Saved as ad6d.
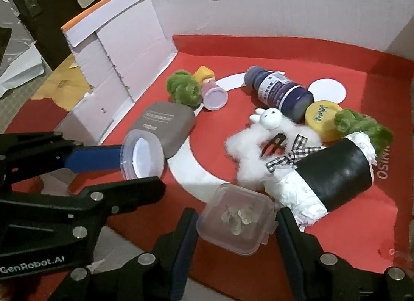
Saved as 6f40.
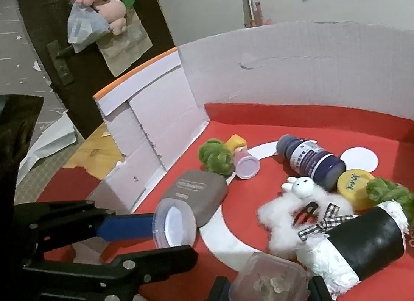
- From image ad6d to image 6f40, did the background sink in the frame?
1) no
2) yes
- 2
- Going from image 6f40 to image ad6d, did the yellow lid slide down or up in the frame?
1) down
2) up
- 2
